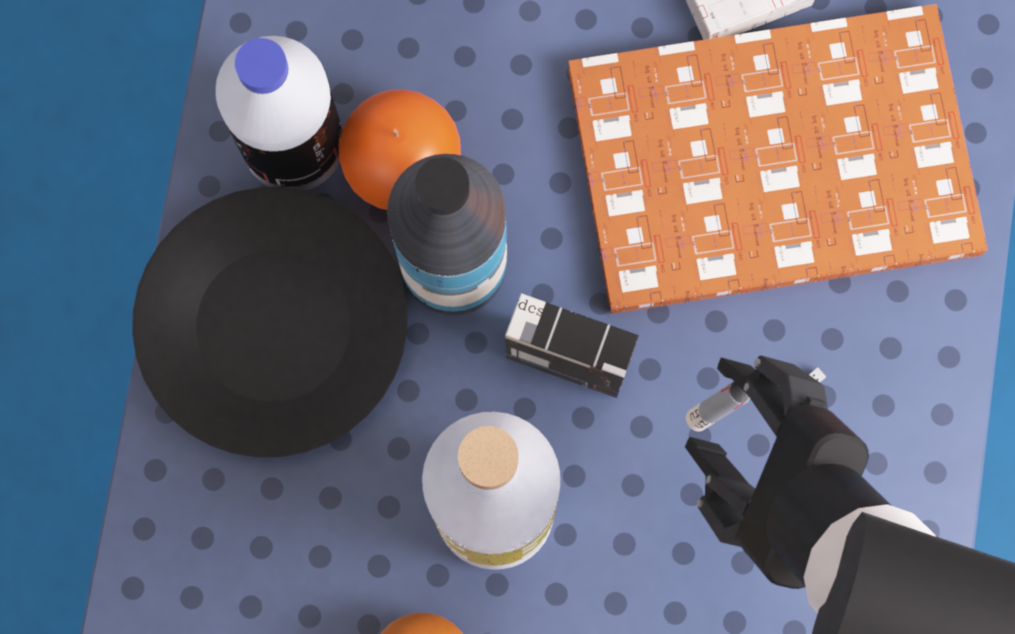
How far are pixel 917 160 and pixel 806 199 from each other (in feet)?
0.255

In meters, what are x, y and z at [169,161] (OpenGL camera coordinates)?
(-0.343, 0.158, -2.025)

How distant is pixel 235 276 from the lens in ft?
4.281

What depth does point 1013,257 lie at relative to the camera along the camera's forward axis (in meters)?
2.003

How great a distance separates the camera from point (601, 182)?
1301mm

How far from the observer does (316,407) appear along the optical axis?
4.209 ft

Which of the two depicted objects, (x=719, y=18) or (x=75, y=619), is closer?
(x=719, y=18)

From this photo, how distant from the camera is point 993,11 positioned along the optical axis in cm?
134.0

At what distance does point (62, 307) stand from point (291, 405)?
0.777 meters

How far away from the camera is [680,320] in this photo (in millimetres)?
1302

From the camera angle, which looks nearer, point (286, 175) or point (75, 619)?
point (286, 175)

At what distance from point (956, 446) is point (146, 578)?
0.527 metres

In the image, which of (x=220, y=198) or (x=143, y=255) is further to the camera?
(x=143, y=255)

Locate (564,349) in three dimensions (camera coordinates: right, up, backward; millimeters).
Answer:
(34, -20, -1209)

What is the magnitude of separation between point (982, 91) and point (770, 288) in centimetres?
19.8

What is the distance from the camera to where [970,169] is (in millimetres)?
1301

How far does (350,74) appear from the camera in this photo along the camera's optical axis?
1.334 m

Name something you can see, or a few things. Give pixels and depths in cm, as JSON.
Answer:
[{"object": "bottle", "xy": [492, 489], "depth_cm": 99.6}, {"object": "battery", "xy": [716, 406], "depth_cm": 115.1}]
